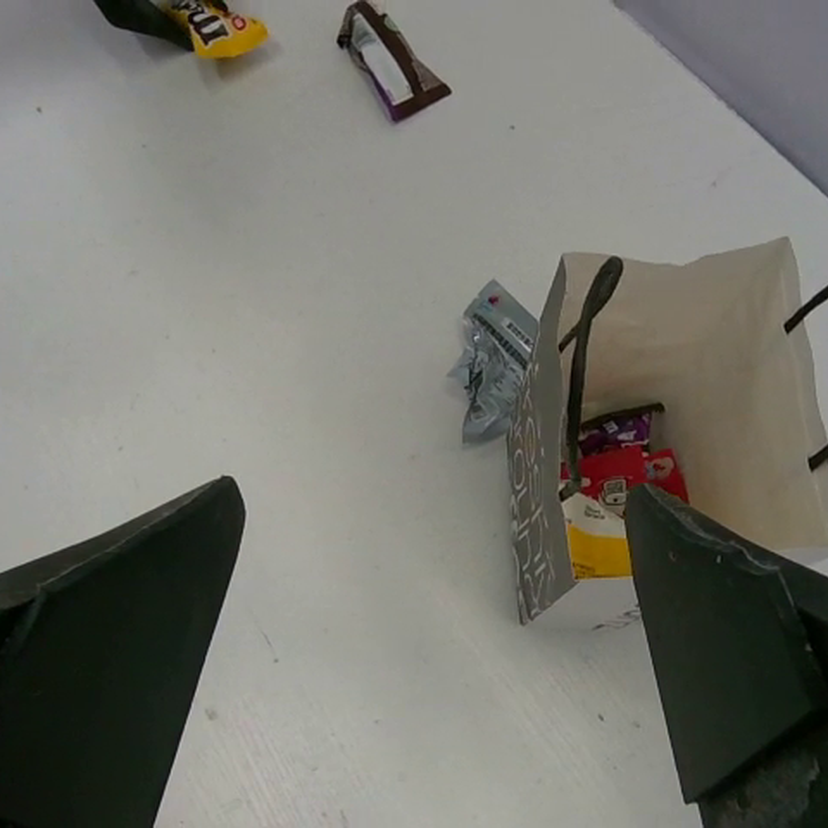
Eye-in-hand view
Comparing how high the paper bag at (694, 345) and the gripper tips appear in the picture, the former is higher.
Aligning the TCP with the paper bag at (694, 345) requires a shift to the right.
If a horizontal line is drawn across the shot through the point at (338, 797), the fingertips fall above it.
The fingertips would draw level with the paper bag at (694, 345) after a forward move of 17 cm.
